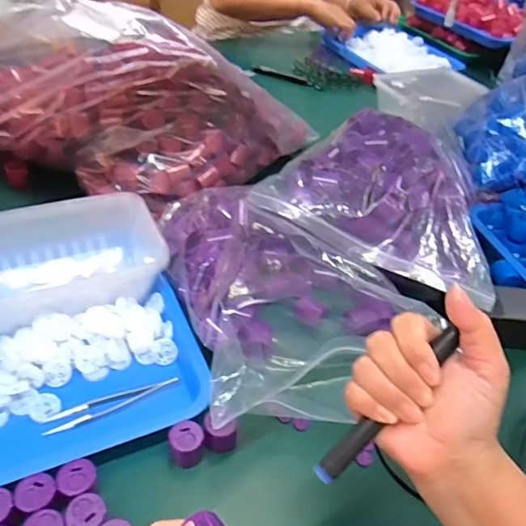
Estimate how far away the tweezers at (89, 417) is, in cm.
45.3
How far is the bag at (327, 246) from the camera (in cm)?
56.4
